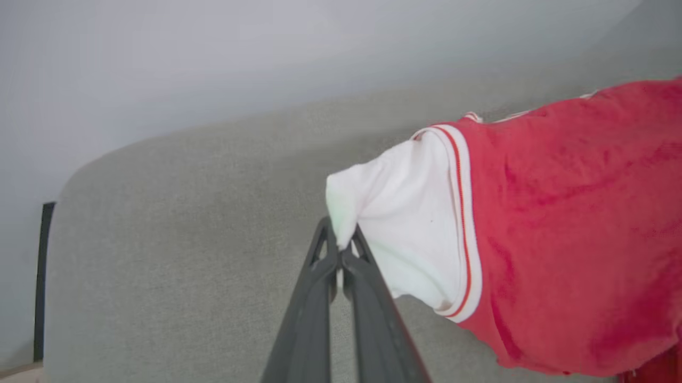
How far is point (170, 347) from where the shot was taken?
0.250 m

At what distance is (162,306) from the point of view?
10.40 inches

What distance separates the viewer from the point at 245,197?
31.1 centimetres

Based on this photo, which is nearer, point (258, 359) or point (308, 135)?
point (258, 359)

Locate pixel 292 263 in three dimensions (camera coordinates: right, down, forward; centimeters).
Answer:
(-5.1, 8.6, 28.0)

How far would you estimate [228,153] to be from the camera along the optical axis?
337mm

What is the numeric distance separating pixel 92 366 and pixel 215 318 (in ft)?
0.440

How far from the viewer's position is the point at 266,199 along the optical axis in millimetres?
311

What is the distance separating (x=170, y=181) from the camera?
0.321 meters

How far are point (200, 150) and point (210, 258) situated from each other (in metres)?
0.142

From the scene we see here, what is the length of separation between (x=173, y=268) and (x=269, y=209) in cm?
11.9

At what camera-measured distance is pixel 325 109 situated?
368 mm

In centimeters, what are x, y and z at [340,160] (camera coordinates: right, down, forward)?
(0.1, -2.9, 33.0)

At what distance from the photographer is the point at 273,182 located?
0.319m

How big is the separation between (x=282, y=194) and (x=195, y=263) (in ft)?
0.391

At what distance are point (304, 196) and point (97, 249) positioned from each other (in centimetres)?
24.4

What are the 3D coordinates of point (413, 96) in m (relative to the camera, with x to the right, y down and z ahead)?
(0.108, -0.128, 0.380)

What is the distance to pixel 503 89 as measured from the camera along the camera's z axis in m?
0.386

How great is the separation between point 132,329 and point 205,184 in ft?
0.548
